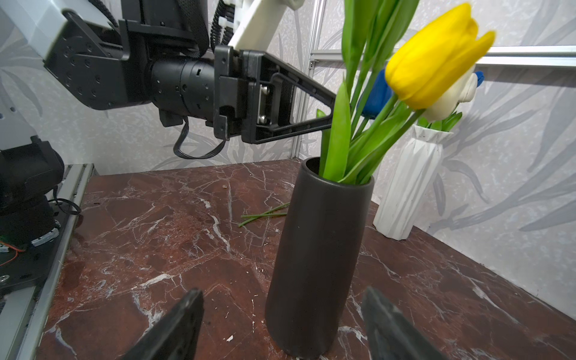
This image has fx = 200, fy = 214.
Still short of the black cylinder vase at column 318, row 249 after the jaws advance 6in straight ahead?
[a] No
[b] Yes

a

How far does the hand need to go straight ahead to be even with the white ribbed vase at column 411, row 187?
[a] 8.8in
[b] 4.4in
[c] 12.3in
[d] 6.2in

c

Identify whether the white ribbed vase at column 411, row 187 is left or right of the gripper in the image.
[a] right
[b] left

a

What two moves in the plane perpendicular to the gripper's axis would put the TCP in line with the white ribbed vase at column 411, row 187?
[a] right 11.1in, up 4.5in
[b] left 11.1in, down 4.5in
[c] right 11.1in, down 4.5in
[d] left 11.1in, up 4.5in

c

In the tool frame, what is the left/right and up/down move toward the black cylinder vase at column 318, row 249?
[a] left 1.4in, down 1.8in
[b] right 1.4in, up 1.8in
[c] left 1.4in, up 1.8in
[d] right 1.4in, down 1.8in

d

